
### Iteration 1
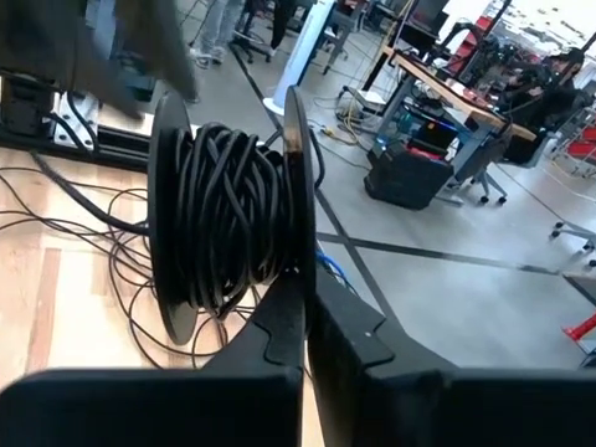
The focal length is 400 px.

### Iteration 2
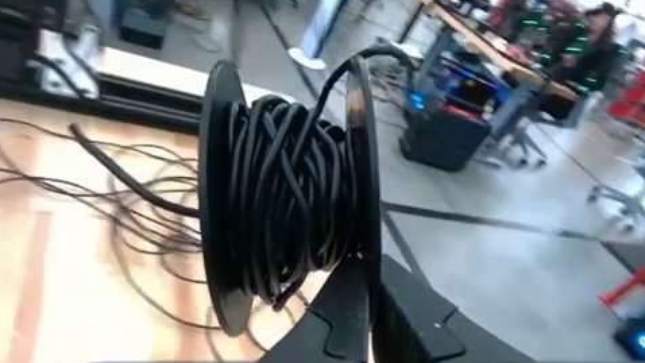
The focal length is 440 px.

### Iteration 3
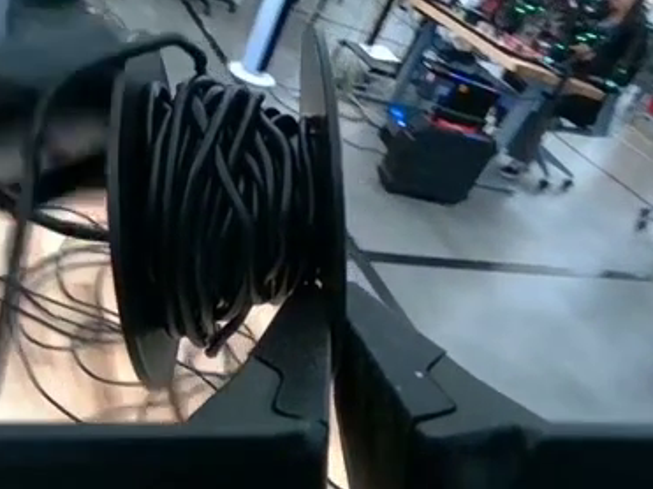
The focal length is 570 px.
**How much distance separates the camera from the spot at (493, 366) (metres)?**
2.04 m

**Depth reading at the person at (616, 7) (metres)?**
3.36 m

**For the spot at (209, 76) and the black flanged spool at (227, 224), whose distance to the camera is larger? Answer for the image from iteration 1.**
the spot at (209, 76)

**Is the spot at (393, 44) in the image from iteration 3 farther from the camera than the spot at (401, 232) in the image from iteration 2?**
yes

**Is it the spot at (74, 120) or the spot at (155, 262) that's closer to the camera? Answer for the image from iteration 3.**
the spot at (155, 262)

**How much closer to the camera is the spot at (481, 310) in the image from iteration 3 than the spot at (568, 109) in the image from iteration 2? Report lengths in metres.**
0.95 m

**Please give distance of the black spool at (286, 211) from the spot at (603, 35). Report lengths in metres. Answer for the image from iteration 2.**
3.87 m

